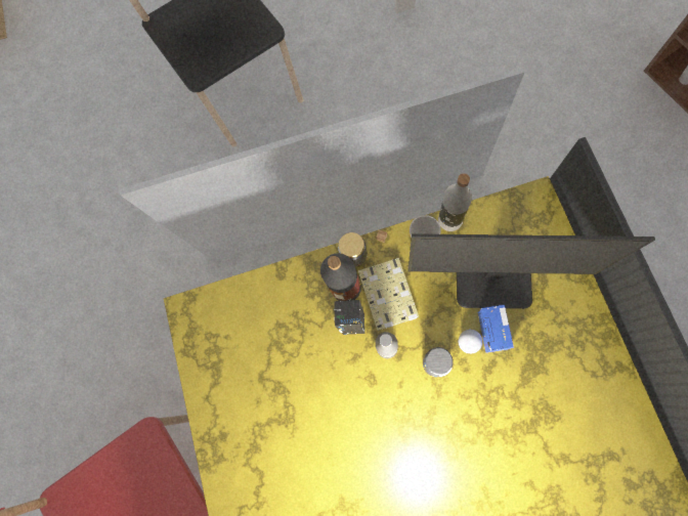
Estimate the true distance between the monitor seen at (513, 259) and the jar seen at (437, 361). Use meters. 0.33 m
Estimate the true distance between the point at (543, 337) and the ball seen at (470, 341). Use meters. 0.23 m
Estimate the true distance between the point at (382, 278) and the point at (382, 234). Use meters. 0.13 m
Estimate the true distance between the point at (319, 241) and the point at (312, 233). Use meters. 0.05 m
Estimate the true distance between the point at (374, 220) and the point at (498, 282). Use meters. 0.86 m
Checking: how far is the ball seen at (470, 341) from my camera right now? Use meters. 1.32 m
How far does the camera sit from the monitor seen at (513, 259)? Use meters. 1.17 m
